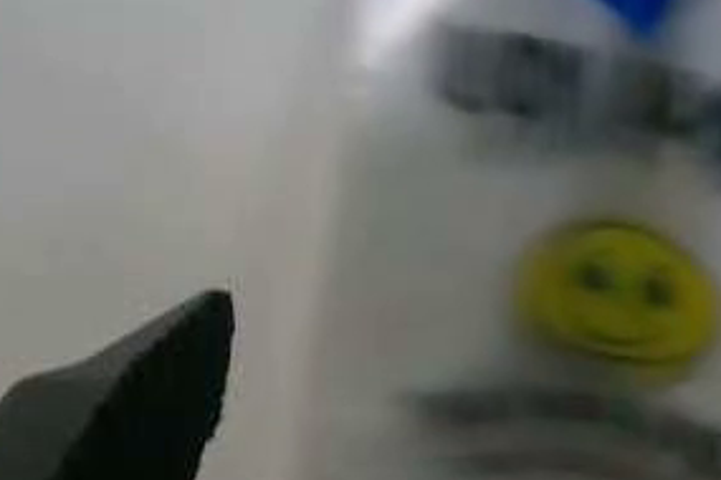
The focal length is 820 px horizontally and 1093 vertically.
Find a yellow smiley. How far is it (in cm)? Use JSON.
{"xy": [616, 291], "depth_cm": 46.2}
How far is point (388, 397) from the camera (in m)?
0.427
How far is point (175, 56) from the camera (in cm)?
39.4
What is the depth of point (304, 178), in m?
0.429
